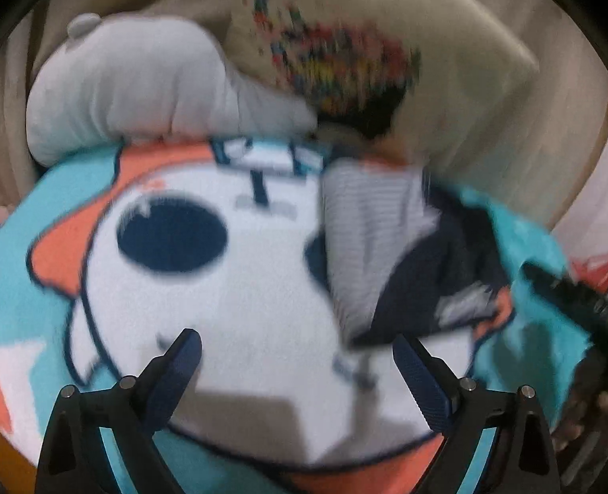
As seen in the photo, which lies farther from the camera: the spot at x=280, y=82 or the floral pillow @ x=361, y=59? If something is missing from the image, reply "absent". spot at x=280, y=82
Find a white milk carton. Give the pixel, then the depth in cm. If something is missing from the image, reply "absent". absent
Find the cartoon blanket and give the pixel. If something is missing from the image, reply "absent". x=241, y=298
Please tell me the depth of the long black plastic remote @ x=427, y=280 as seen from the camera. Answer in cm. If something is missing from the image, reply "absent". absent
